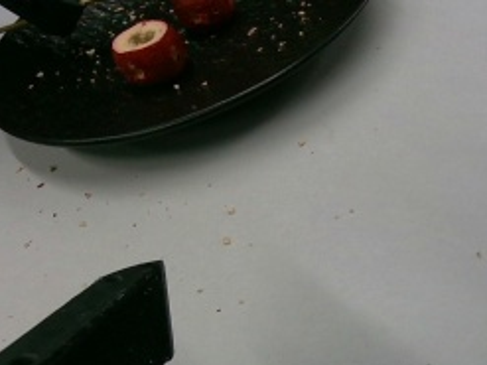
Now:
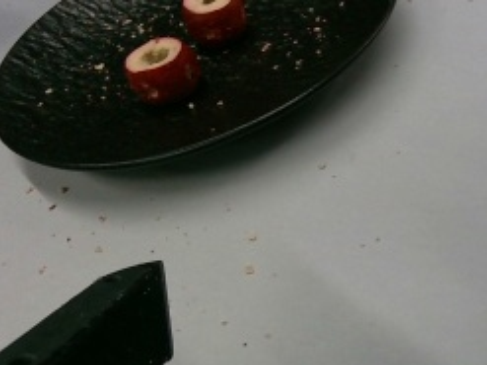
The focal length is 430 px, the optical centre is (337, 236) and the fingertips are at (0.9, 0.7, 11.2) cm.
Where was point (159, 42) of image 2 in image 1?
[146, 25]
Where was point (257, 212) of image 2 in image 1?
[238, 187]
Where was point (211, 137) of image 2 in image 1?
[193, 112]
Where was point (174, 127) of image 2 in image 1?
[159, 106]
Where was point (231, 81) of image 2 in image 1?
[217, 64]
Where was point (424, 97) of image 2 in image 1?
[404, 77]
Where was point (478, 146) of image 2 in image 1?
[454, 123]
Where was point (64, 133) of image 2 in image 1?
[52, 113]
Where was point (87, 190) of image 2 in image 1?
[74, 169]
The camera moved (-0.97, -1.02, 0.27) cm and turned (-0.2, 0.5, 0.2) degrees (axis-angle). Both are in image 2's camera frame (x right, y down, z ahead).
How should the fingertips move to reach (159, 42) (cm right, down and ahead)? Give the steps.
Same point in image 1: (146, 25)
Lens distortion: small
Corrected for the turn = (146, 25) rotated by (0.2, -0.5, -0.2) degrees = (140, 23)
Disparity in x = 140 − 159 = -19 px
Pixels from centre = 140 − 337 = -197 px
Depth = (focal length × move right − pixels from centre × move ahead) / disparity = (430 × (-0.97) − (-197) × 0.27) / (-19) = (-417.1 − (-53.19)) / (-19) = -363.91 / (-19) = 19.2 cm
Right of the camera = (x − centre x) × depth / focal length = (159 − 337) × 19.2 / 430 = -7.9 cm
Down from the camera = (y − centre y) × depth / focal length = (42 − 236) × 19.2 / 430 = -8.7 cm
Offset = (right, down, depth) − fingertips = (-7.9, -8.7, 19.2) − (0.9, 0.7, 11.2) = (-8.8, -9.4, 8.0) cm
Would closing now pinch that exact spot? no
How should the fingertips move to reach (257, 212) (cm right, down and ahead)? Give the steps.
Same point in image 1: (238, 187)
Lens distortion: small
Corrected for the turn = (238, 187) rotated by (0.2, -0.5, -0.2) degrees = (234, 186)
Disparity in y = 186 − 212 = -26 px
Pixels from centre = 186 − 236 = -50 px
Depth = (focal length × move down − pixels from centre × move ahead) / disparity = (430 × (-1.02) − (-50) × 0.27) / (-26) = (-438.6 − (-13.5)) / (-26) = -425.1 / (-26) = 16.4 cm
Right of the camera = (x − centre x) × depth / focal length = (257 − 337) × 16.4 / 430 = -3.1 cm
Down from the camera = (y − centre y) × depth / focal length = (212 − 236) × 16.4 / 430 = -0.9 cm
Offset = (right, down, depth) − fingertips = (-3.1, -0.9, 16.4) − (0.9, 0.7, 11.2) = (-4.0, -1.6, 5.2) cm
Would closing now pinch that exact spot? no
